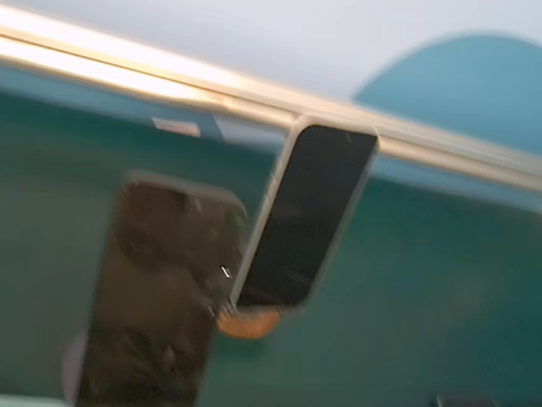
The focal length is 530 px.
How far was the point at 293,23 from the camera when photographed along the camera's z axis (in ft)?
1.605

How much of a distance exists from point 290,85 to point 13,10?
0.254 m

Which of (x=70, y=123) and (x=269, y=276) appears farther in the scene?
(x=70, y=123)

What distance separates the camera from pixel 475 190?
70.7 cm

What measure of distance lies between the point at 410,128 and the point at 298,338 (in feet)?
0.814

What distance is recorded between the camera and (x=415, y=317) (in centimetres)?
53.3

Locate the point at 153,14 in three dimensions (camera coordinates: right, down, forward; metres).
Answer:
(-0.101, -0.147, 0.457)

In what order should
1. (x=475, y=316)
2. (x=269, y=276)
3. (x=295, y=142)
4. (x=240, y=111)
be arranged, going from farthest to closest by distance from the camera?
(x=475, y=316), (x=240, y=111), (x=269, y=276), (x=295, y=142)

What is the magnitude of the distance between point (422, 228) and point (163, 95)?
33.8 cm

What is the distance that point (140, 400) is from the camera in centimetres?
28.8

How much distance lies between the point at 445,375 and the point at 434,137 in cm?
23.2

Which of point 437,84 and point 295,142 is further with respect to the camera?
point 437,84

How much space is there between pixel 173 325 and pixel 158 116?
0.290 metres

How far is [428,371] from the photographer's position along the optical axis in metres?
0.498

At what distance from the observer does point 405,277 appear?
56.4 centimetres

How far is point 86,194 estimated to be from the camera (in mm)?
446

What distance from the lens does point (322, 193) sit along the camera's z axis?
35.3 cm

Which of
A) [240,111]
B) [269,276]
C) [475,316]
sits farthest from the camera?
[475,316]

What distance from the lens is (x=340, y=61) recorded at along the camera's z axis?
52.8 centimetres

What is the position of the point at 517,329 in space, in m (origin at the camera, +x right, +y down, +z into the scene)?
(0.269, 0.132, 0.595)

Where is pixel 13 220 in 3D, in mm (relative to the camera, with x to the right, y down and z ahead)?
(-200, 14, 400)

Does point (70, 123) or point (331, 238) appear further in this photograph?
point (70, 123)

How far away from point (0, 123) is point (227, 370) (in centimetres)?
27.7
